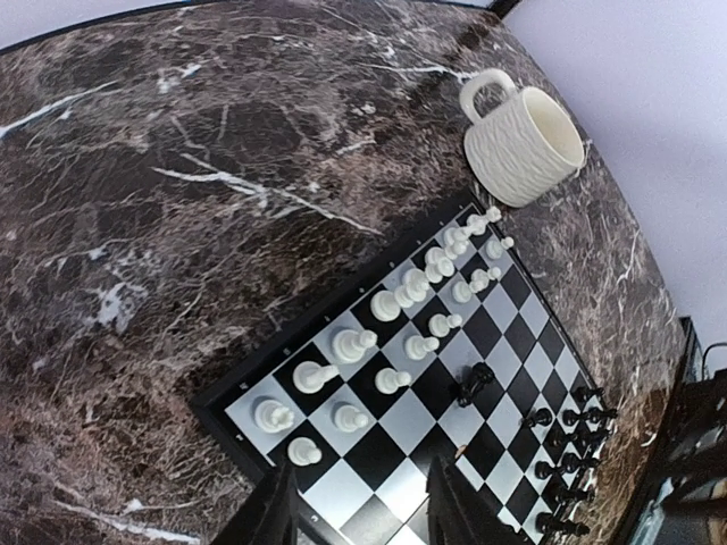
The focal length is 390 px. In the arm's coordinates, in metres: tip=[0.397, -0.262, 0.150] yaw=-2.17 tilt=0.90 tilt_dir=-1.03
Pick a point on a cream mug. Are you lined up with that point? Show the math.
Cream mug: pixel (524, 148)
Going straight down, the gripper lands at: (260, 449)
Gap right in the image: about 0.198 m
Gap up in the image: about 0.231 m
Image right, in the arm's axes = (cos(yaw), sin(yaw)) = (cos(-2.17), sin(-2.17)) = (-0.564, -0.826)
Image up, in the arm's axes = (-sin(yaw), cos(yaw)) = (0.826, -0.564)
Move = gap right * image right + gap up * image up = 0.198 * (-0.564, -0.826) + 0.231 * (0.826, -0.564) = (0.079, -0.294) m
Target = tip + move = (0.397, -0.262) + (0.079, -0.294) = (0.476, -0.556) m
Distance to move = sqrt(0.079^2 + (-0.294)^2) = 0.304 m
Lined up (within 0.02 m)? 0.304 >= 0.02, so no
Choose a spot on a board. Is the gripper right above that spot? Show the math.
Board: pixel (365, 496)
Going straight down, the gripper lands at: (260, 449)
Gap right in the image: about 0.063 m
Gap up in the image: about -0.030 m
Image right, in the arm's axes = (cos(yaw), sin(yaw)) = (cos(-2.17), sin(-2.17)) = (-0.564, -0.826)
Image up, in the arm's axes = (-sin(yaw), cos(yaw)) = (0.826, -0.564)
Move = gap right * image right + gap up * image up = 0.063 * (-0.564, -0.826) + (-0.030) * (0.826, -0.564) = (-0.060, -0.035) m
Target = tip + move = (0.397, -0.262) + (-0.060, -0.035) = (0.337, -0.297) m
Distance to move = sqrt((-0.060)^2 + (-0.035)^2) = 0.069 m
Lined up (within 0.02 m)? 0.069 >= 0.02, so no
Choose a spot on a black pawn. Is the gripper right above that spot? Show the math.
Black pawn: pixel (543, 417)
Going straight down, the gripper lands at: (260, 449)
Gap right in the image: about 0.217 m
Gap up in the image: about 0.009 m
Image right, in the arm's axes = (cos(yaw), sin(yaw)) = (cos(-2.17), sin(-2.17)) = (-0.564, -0.826)
Image up, in the arm's axes = (-sin(yaw), cos(yaw)) = (0.826, -0.564)
Move = gap right * image right + gap up * image up = 0.217 * (-0.564, -0.826) + 0.009 * (0.826, -0.564) = (-0.115, -0.184) m
Target = tip + move = (0.397, -0.262) + (-0.115, -0.184) = (0.282, -0.446) m
Distance to move = sqrt((-0.115)^2 + (-0.184)^2) = 0.217 m
Lined up (within 0.02 m)? 0.217 >= 0.02, so no
